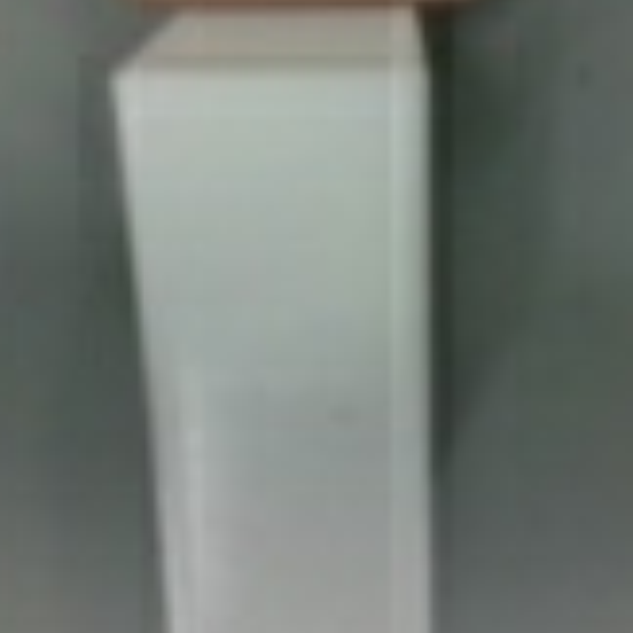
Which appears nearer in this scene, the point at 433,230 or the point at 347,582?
the point at 347,582

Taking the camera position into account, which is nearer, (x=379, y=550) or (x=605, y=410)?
(x=379, y=550)

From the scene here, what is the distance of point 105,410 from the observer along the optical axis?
0.423ft

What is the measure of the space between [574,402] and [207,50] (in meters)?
0.064

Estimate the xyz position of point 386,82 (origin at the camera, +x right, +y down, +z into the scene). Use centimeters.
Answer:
(0.4, -1.4, 7.2)

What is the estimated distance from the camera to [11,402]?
129 mm

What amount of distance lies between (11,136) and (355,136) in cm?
5.6

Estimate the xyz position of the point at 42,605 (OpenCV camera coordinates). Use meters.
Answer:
(-0.031, 0.033, 0.138)

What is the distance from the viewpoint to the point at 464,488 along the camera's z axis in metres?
0.130

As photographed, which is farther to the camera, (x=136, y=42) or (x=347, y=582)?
(x=136, y=42)

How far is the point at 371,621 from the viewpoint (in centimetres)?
8.7

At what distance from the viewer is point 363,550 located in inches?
3.33

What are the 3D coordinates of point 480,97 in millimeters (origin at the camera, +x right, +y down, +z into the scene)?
(16, -21, 114)

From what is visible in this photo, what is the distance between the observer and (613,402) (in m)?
0.125

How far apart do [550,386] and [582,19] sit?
0.126 ft

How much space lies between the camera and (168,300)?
7.8 cm

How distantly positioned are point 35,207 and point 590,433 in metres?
0.063

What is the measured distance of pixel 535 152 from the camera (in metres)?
0.116

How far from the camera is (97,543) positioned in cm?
13.5

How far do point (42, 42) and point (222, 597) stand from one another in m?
0.057

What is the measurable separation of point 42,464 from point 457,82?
0.061m
